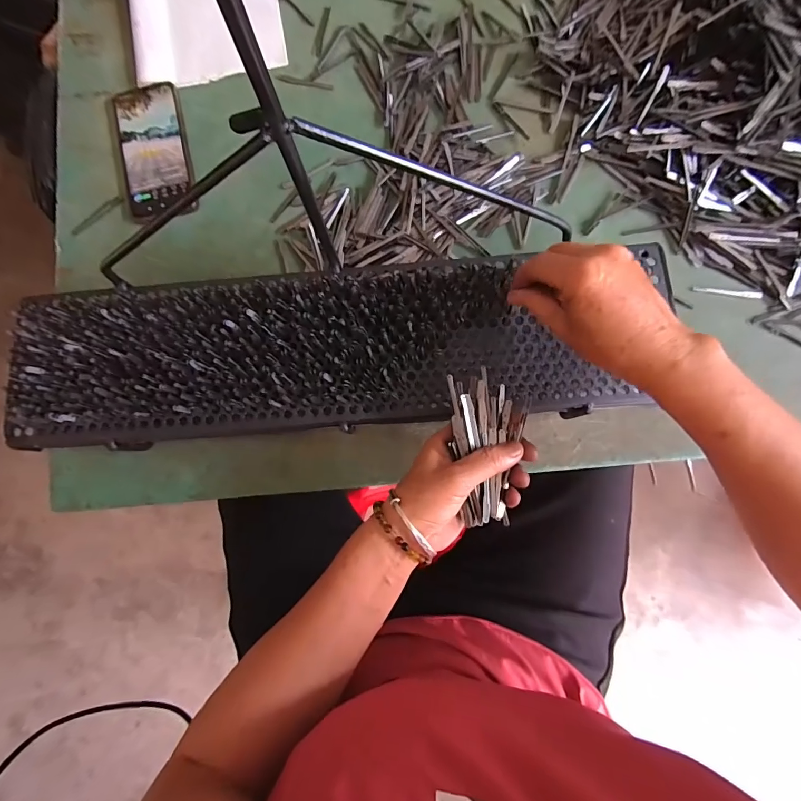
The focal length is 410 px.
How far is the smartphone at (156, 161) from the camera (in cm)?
46.5
